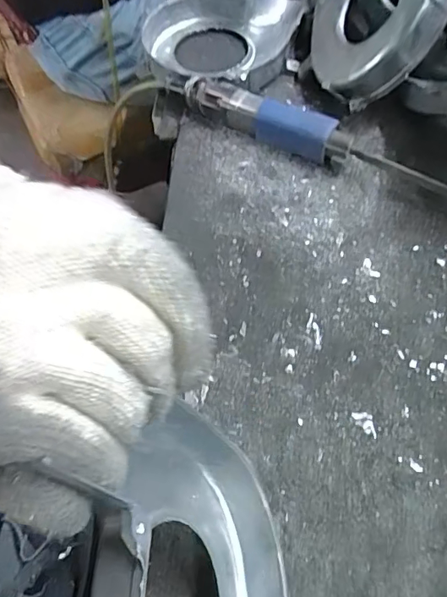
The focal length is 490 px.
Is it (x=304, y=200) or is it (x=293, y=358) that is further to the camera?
(x=304, y=200)

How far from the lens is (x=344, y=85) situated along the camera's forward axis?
475 millimetres

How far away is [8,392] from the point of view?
14.8 cm

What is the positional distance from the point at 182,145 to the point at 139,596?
41.4 cm

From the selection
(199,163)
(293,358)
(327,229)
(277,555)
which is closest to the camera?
(277,555)

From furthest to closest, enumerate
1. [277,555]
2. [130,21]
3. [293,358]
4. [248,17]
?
[130,21]
[248,17]
[293,358]
[277,555]

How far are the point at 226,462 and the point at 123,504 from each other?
0.110m

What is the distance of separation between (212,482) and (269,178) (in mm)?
280

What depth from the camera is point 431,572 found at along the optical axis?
0.888 ft

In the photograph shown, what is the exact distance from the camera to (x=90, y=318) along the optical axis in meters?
0.161

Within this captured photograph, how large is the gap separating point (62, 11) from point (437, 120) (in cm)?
61.5

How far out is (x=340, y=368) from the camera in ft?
1.147

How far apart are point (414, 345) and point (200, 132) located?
0.958ft

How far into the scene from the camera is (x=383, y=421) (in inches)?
12.75

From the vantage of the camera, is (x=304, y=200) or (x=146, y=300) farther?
(x=304, y=200)

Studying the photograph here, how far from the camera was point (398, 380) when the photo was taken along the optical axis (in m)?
0.339

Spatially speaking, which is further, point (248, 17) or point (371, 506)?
point (248, 17)

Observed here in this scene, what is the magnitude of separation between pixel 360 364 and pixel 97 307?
0.239 meters

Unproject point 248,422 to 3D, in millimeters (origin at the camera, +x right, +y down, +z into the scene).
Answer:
(18, 87, 334)

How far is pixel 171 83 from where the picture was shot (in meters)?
0.517

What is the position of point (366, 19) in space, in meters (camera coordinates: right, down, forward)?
(0.153, -0.294, 0.569)

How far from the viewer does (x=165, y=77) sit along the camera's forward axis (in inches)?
20.52

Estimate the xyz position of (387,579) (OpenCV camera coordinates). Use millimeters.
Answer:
(98, 168, 270)
